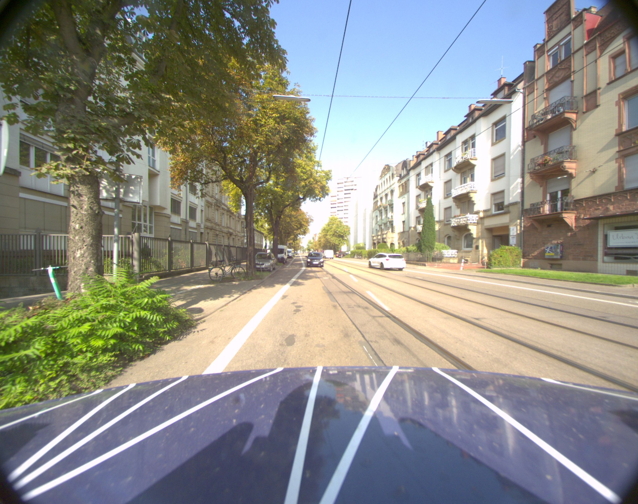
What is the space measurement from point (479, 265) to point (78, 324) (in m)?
28.0

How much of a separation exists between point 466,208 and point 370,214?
39.8 m

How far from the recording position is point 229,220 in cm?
3985

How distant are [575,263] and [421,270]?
9.78 metres

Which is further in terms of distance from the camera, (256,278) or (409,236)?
(409,236)

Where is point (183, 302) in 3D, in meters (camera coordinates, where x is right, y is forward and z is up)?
(-4.38, 7.16, -1.54)

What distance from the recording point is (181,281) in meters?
11.1

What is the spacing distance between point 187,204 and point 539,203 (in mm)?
33415

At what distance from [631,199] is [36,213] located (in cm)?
3196

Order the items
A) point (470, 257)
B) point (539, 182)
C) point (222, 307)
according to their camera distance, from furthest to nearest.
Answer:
point (470, 257)
point (539, 182)
point (222, 307)

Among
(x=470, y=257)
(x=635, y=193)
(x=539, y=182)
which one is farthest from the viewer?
(x=470, y=257)

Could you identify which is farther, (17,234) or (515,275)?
(515,275)

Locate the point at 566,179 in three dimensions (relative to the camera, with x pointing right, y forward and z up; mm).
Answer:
(17946, 16366, 5511)

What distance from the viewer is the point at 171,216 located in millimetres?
22613

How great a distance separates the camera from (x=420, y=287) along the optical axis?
33.8 feet

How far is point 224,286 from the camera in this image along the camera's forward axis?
10497 mm

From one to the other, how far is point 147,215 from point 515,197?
32438mm

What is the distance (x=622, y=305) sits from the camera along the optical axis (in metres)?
7.31

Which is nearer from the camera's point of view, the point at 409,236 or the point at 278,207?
the point at 278,207

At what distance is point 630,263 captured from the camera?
12944 millimetres

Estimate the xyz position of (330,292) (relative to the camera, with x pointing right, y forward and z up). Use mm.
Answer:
(390, 8853, -1490)

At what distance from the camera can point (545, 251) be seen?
17164 millimetres

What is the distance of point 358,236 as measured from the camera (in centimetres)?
7902
